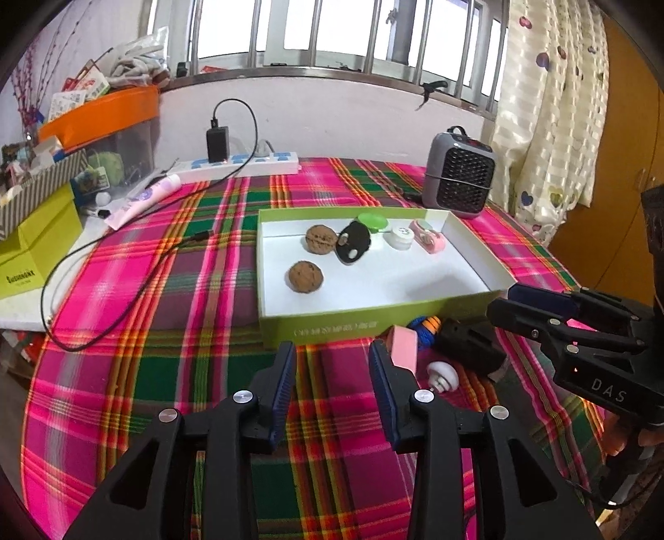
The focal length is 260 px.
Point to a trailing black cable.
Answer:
(131, 303)

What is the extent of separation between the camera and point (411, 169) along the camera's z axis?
552mm

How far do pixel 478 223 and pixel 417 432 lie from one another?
1.342 ft

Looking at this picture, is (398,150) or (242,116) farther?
(398,150)

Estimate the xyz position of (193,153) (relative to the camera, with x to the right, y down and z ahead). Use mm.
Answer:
(-341, -315, 504)

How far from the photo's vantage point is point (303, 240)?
0.904ft

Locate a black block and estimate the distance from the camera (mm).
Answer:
[471, 347], 168 mm

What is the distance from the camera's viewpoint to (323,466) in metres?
0.120

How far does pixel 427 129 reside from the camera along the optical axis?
0.575 meters

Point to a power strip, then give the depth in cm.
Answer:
(252, 167), 40.9 cm

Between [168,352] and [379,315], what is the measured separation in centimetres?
16.0

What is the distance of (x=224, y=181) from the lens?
397 millimetres

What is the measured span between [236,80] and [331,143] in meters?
0.286

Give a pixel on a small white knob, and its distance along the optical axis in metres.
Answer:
(443, 376), 0.147 metres

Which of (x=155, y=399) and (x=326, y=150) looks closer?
(x=155, y=399)

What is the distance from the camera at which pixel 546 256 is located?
33.8 cm

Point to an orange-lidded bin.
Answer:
[104,112]

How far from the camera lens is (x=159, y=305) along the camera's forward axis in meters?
0.190

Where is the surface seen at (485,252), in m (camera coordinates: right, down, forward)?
(0.173, -0.033, 0.249)

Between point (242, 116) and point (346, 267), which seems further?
point (242, 116)

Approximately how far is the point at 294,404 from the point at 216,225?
0.776 feet

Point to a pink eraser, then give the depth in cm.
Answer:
[405,347], 16.3 cm

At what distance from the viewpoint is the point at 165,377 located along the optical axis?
0.145 m
